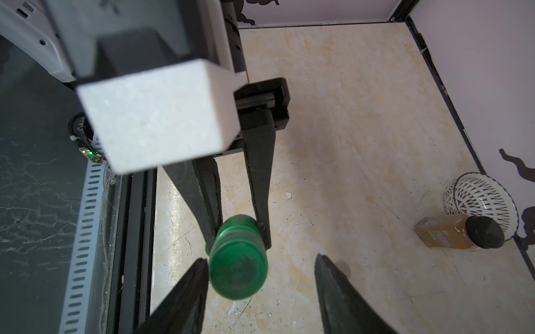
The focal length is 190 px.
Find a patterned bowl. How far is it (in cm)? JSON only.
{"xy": [474, 195], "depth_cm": 37.8}
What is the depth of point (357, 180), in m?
0.399
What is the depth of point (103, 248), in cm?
32.8
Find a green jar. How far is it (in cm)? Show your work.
Location: (238, 259)
Opposite edges: (209, 257), (266, 257)
Span in pixels = 266 - 209 = 57 px
Physical span ≈ 3.1 cm
Depth = focal length × physical span / span in pixels = 190 × 3.1 / 57 = 10.3 cm
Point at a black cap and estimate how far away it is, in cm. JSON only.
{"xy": [483, 230], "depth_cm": 27.6}
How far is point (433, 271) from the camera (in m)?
0.351
